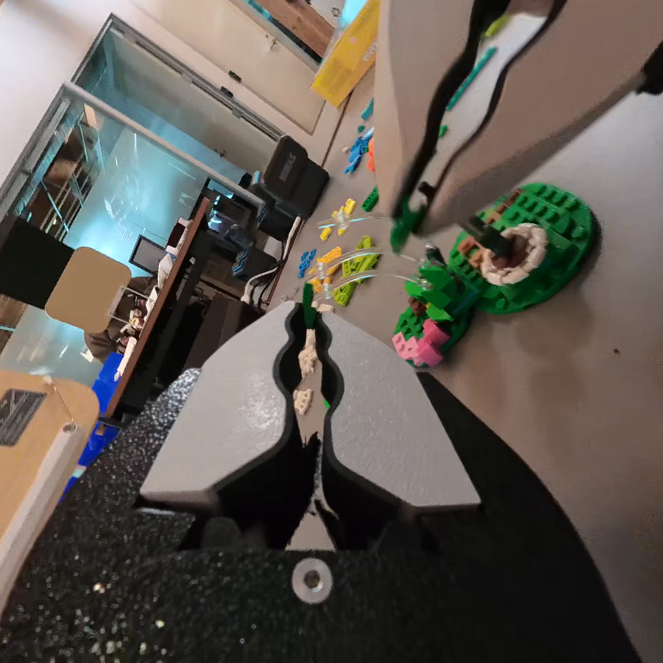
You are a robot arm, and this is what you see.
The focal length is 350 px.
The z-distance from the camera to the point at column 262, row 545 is 202 millimeters.
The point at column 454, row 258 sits 207 millimeters from the camera.
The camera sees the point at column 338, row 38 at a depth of 581 millimeters.
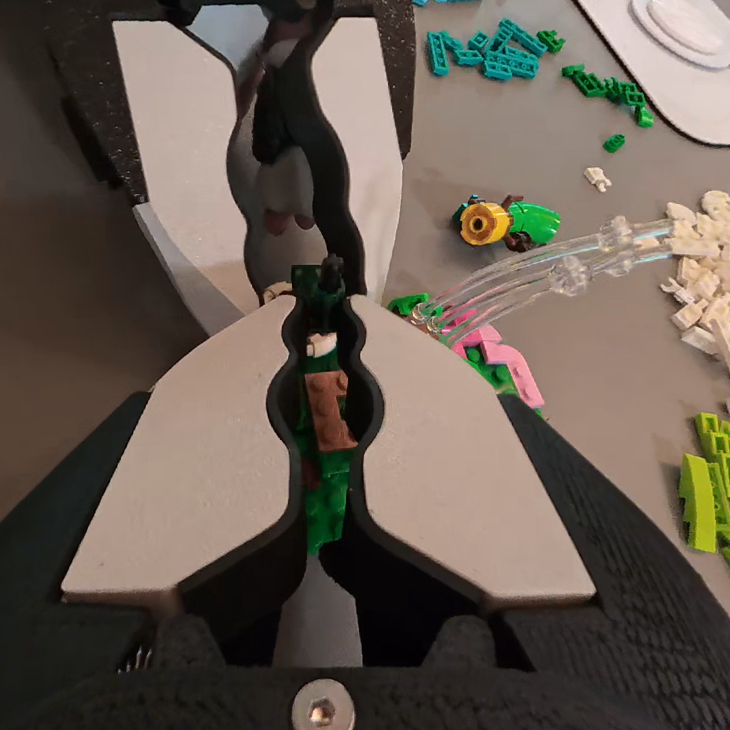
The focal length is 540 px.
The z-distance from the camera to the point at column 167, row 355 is 164 millimeters.
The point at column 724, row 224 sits 302 millimeters from the camera.
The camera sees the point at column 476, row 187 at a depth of 253 millimeters.
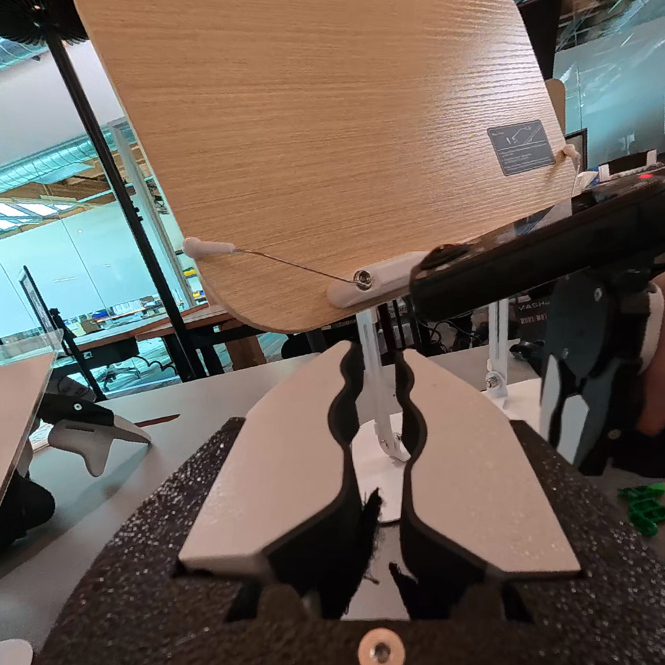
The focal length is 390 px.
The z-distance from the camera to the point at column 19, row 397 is 242 millimeters.
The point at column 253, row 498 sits 73 millimeters from the camera.
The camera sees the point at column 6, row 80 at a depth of 3847 millimeters.
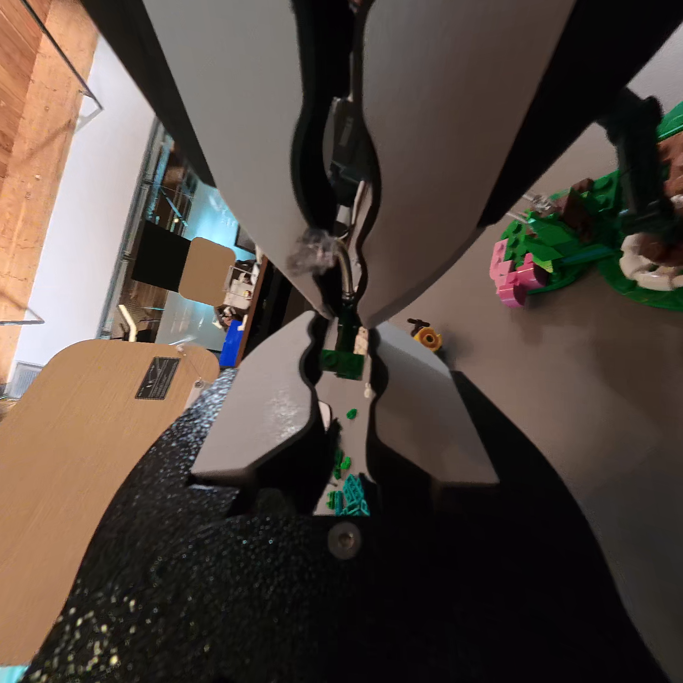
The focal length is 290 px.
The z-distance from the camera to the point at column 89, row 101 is 3082 millimeters.
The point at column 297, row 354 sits 100 millimeters from the camera.
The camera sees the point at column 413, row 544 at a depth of 49 millimeters.
